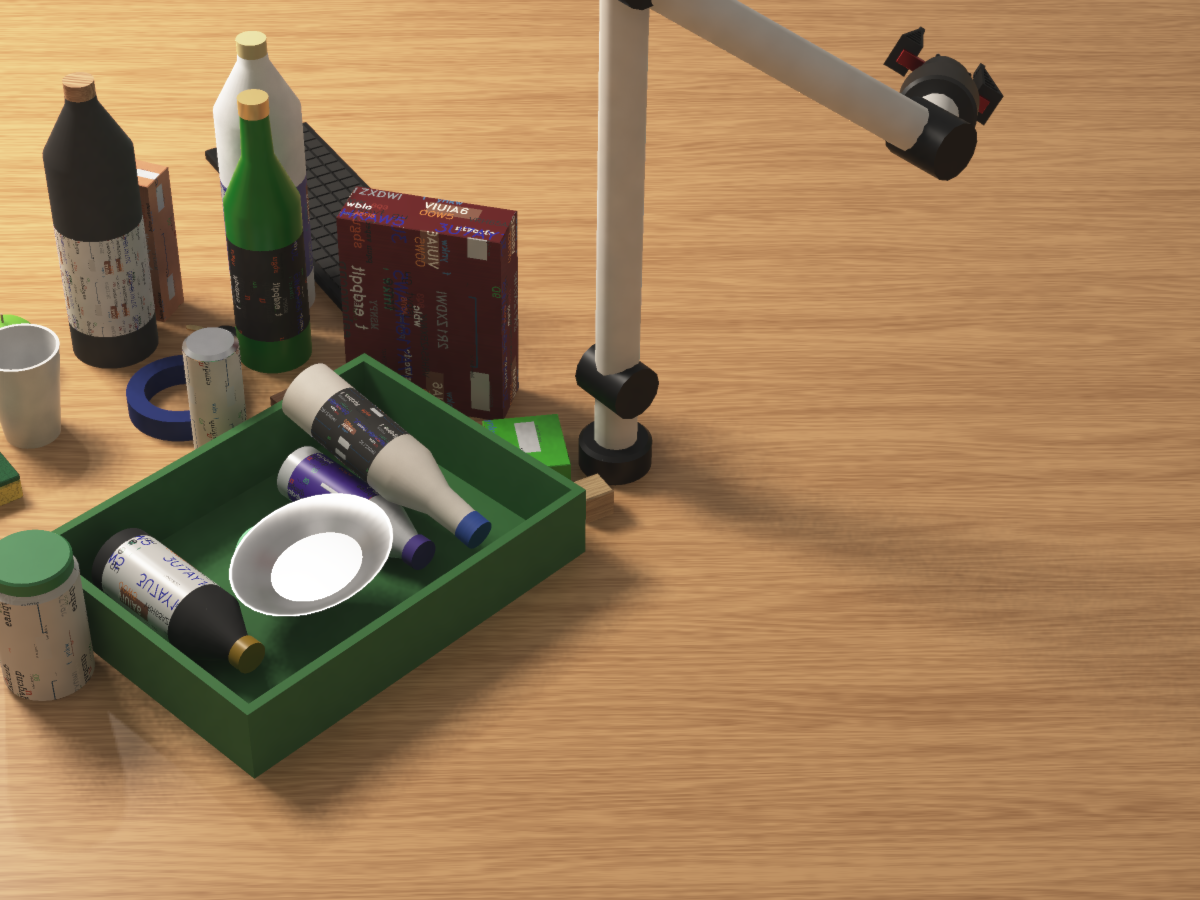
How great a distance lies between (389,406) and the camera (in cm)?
225.3

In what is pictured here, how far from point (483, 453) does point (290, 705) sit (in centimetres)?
36.8

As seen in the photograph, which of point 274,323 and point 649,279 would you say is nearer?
point 274,323

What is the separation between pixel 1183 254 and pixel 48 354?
1230 millimetres

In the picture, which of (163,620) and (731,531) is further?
(731,531)

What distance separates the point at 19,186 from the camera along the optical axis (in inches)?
103.25

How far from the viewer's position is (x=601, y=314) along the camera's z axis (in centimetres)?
211.9

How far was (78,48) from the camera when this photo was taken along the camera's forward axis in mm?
2873

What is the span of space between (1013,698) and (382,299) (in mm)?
716

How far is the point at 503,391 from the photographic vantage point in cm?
227.7

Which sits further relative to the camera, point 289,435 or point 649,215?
point 649,215

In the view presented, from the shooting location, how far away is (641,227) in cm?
206.4

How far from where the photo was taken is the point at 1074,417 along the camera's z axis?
2318 millimetres

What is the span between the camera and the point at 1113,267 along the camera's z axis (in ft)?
8.30

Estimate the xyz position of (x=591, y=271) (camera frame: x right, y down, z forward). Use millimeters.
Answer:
(-9, -194, 2507)

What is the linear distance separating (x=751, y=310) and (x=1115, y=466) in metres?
0.43

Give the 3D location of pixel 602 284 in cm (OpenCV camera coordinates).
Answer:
(0.2, -15.1, 209.8)
